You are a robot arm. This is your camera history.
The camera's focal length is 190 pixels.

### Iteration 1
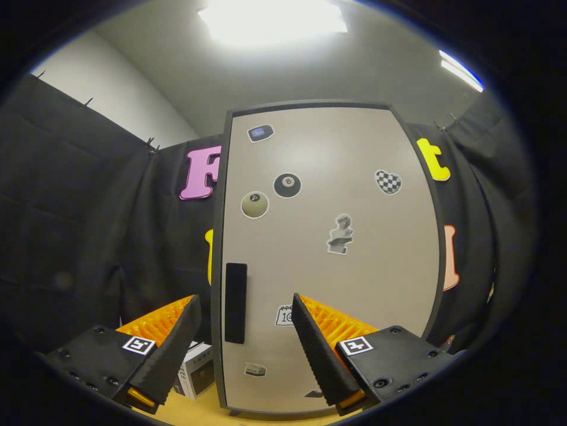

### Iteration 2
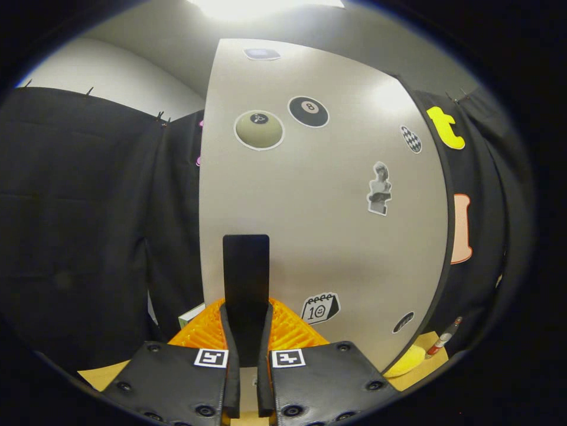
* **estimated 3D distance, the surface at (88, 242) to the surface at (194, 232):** 50.1 cm
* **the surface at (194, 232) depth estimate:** 77.2 cm
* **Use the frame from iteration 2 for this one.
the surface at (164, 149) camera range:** 89.8 cm
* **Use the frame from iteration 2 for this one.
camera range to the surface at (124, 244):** 65.1 cm
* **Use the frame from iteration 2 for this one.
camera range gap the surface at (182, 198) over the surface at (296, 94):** 61.9 cm
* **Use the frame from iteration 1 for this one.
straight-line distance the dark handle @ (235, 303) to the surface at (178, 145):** 108.3 cm
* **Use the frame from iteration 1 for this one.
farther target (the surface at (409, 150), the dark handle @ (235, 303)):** the surface at (409, 150)
